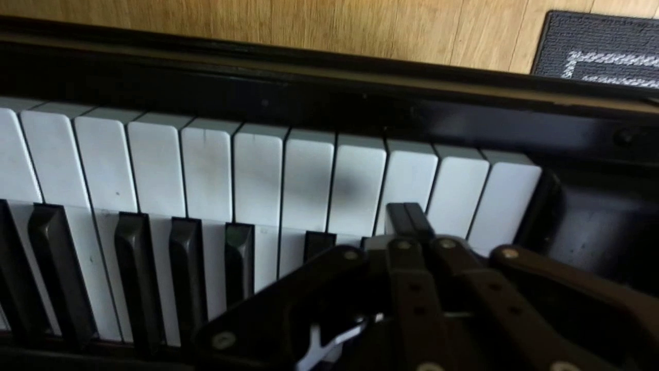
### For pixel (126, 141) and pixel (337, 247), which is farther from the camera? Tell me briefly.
Pixel (126, 141), by depth.

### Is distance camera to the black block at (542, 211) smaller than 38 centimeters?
yep

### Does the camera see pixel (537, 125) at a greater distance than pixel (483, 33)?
nope

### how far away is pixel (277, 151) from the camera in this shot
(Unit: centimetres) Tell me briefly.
Its depth is about 16.9 centimeters.

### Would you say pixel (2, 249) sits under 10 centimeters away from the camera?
nope

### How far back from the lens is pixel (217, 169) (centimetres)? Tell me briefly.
About 17.4 centimeters from the camera.

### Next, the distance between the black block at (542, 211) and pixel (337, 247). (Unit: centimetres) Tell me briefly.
The distance is about 10.9 centimeters.

